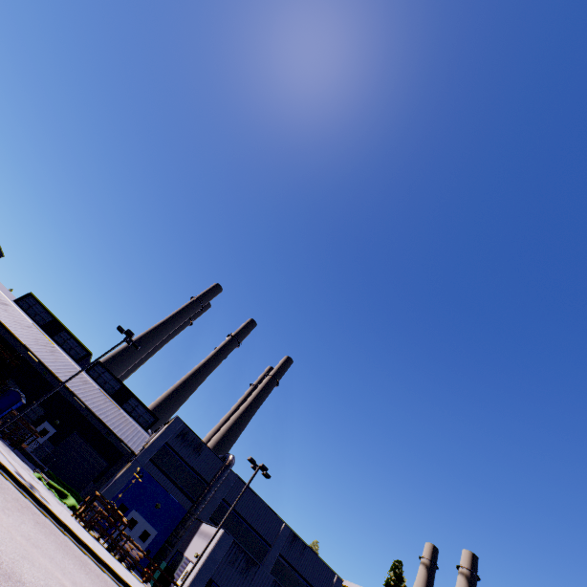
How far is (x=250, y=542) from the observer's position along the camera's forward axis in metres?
30.0

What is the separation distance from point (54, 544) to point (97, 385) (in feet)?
92.9

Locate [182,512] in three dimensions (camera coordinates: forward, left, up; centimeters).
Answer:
(2826, 1032, -2042)

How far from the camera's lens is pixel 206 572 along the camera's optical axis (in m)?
20.8

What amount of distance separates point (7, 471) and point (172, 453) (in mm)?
16321

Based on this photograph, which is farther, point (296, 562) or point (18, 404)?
point (296, 562)

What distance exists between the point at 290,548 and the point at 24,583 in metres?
31.4

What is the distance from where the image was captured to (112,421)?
102 feet

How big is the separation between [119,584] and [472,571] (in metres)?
57.3

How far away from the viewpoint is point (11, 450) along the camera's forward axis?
80.2 ft

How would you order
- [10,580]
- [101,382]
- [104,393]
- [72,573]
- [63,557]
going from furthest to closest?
[101,382] → [104,393] → [63,557] → [72,573] → [10,580]

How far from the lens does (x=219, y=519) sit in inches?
1163

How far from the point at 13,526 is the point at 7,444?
853 inches

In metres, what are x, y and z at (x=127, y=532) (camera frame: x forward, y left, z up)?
(25.93, 14.08, -20.33)

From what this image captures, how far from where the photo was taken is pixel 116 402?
3779 centimetres

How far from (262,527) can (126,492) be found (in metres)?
13.7

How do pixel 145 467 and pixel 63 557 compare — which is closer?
pixel 63 557

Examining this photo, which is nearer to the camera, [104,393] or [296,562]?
[296,562]

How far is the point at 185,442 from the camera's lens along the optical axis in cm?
3100

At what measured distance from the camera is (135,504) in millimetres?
26912

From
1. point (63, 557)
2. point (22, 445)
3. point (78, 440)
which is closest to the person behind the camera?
point (63, 557)

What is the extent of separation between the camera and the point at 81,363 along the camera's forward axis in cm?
3931

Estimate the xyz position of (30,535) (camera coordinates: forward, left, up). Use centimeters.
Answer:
(1072, 920, -850)
